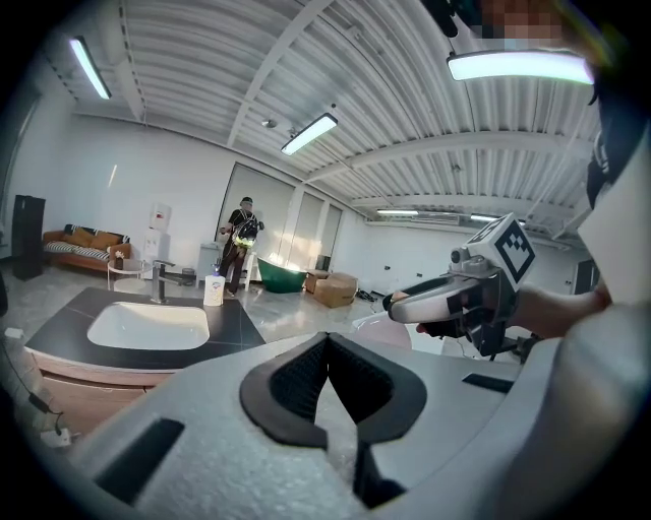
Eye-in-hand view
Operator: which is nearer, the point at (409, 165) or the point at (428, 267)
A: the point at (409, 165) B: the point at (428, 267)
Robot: A
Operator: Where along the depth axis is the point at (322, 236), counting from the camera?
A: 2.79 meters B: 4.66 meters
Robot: B
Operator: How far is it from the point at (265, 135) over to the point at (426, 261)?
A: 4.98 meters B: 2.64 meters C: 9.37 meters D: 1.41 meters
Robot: A
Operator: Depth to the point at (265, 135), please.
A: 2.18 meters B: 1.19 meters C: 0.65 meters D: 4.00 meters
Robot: A
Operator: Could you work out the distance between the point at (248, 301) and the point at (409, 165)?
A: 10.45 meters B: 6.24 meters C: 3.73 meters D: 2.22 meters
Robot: C
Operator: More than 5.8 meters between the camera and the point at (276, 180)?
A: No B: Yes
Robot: A
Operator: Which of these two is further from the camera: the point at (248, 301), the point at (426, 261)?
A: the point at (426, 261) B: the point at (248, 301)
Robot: A
